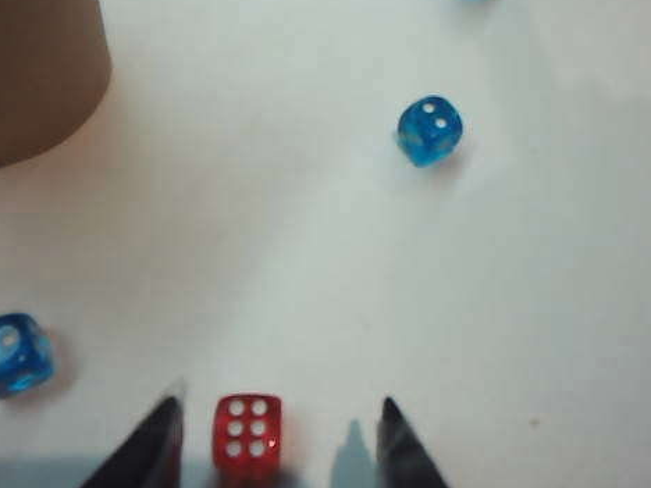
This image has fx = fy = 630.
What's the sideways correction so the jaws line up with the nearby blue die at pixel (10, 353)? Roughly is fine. Should be 5 cm left.
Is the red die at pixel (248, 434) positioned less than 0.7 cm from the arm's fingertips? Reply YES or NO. NO.
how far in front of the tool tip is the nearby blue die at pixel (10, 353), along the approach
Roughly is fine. Approximately 2 cm.
